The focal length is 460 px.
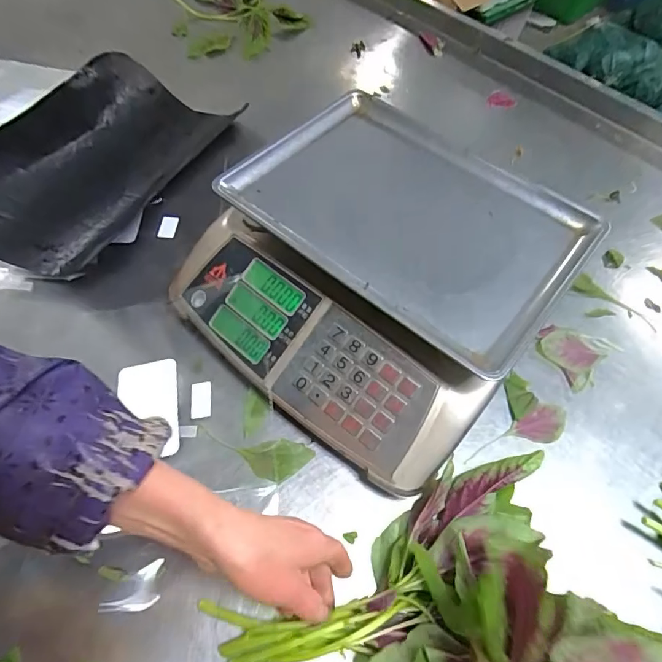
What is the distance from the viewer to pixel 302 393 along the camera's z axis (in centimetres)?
43.9

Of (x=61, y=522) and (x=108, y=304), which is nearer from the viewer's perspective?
(x=61, y=522)

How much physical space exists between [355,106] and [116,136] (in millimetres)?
342

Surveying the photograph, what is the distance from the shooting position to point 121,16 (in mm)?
926

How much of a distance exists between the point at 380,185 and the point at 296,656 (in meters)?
0.440

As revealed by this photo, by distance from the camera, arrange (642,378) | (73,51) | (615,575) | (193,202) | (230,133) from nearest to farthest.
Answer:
(615,575) < (642,378) < (193,202) < (230,133) < (73,51)

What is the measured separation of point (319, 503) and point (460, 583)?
13.8cm

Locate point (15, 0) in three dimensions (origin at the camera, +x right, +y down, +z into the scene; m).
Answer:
(-0.676, -0.709, 0.980)

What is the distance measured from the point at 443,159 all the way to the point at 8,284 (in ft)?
1.671

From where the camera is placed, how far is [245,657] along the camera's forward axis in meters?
0.344

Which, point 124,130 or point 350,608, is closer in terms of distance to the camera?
point 350,608

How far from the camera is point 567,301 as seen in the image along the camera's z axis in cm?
54.2

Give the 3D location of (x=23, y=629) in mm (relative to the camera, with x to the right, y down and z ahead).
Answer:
(-243, 236, 361)

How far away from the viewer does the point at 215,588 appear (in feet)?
1.238

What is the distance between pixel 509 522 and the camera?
0.375 meters

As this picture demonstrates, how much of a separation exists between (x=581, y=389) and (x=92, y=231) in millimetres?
598

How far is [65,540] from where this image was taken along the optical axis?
10.07 inches

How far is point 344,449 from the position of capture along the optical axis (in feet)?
1.383

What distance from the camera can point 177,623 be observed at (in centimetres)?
36.9

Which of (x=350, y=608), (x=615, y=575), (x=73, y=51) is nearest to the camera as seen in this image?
(x=350, y=608)

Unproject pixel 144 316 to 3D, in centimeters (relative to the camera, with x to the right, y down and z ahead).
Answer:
(-20.5, -1.6, 50.1)

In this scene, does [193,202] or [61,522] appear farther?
[193,202]

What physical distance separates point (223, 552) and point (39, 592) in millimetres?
213
